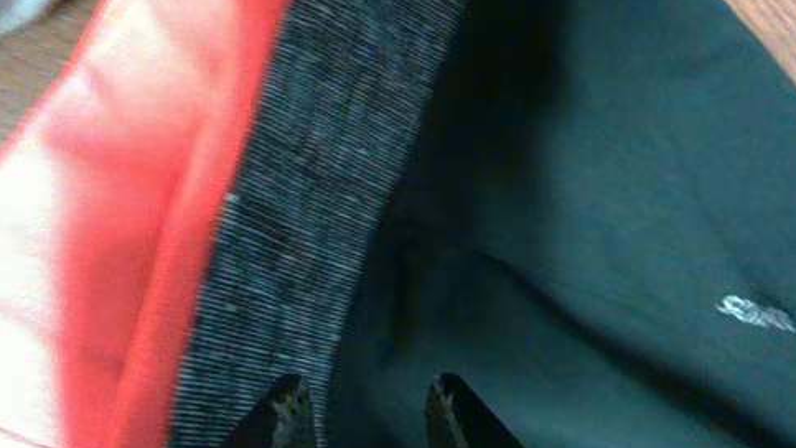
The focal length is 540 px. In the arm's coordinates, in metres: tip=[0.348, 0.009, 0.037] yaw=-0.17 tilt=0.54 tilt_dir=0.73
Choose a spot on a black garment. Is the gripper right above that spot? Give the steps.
Black garment: at (633, 254)
Going straight down, the gripper lands at: (302, 329)
Offset right in the picture ≈ 0.113 m
Offset up in the picture ≈ 0.016 m
Picture right, in the arm's axes = (cos(yaw), sin(yaw)) = (cos(-0.17), sin(-0.17)) = (0.986, -0.169)
Picture up, in the arm's axes = (-sin(yaw), cos(yaw)) = (0.169, 0.986)
Move = offset right * picture right + offset up * picture up = 0.113 * (0.986, -0.169) + 0.016 * (0.169, 0.986) = (0.114, -0.003) m
Goal = tip + move = (0.348, 0.009) + (0.114, -0.003) = (0.462, 0.006) m
Distance to move = sqrt(0.114^2 + (-0.003)^2) = 0.114 m
Lined up (within 0.02 m)? 0.114 >= 0.02, so no
